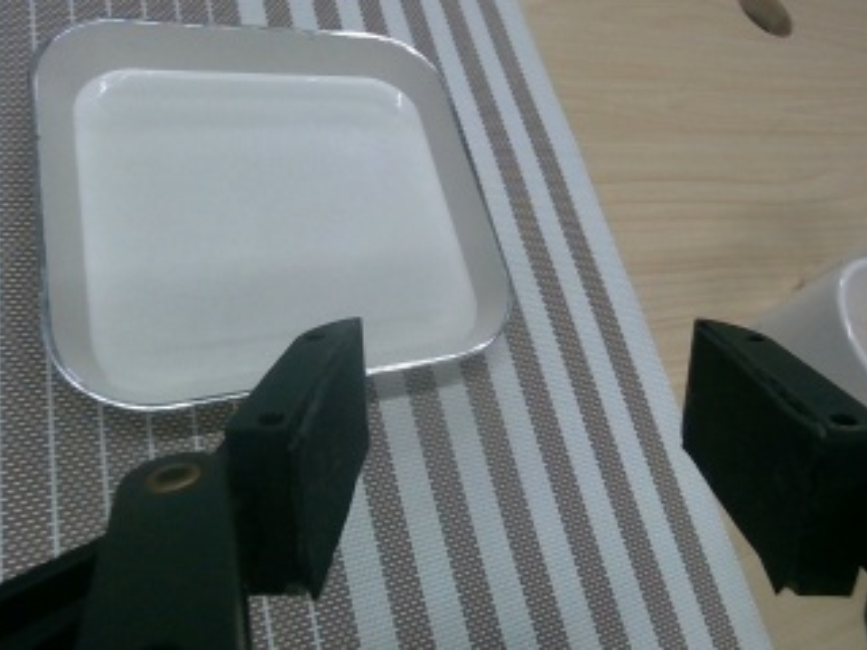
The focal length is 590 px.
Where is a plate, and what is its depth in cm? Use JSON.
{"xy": [261, 204], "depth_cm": 22.3}
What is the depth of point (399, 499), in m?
0.199
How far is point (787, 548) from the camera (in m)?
0.076
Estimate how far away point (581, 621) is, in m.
0.204
